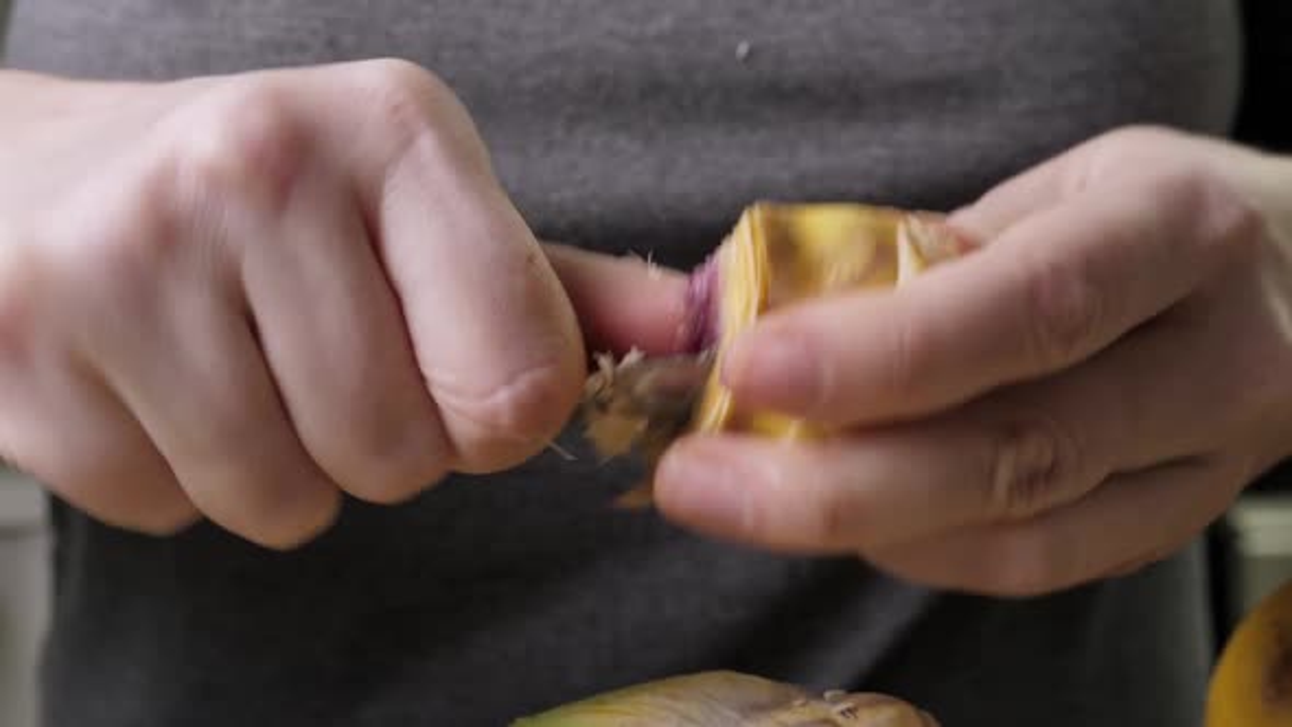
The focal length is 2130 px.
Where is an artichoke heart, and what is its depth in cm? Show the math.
Pixel: (734, 307)
Edge pixels: (590, 439), (909, 211)
Apparent size = sqrt((909 - 590)^2 + (439 - 211)^2) = 392 px
Physical size: about 5.5 cm
Distance = focal length * physical size / apparent size = 2130 * 5.5 / 392 = 29.9 cm
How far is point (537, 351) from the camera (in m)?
0.293
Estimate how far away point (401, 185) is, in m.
0.299
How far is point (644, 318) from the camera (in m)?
0.315
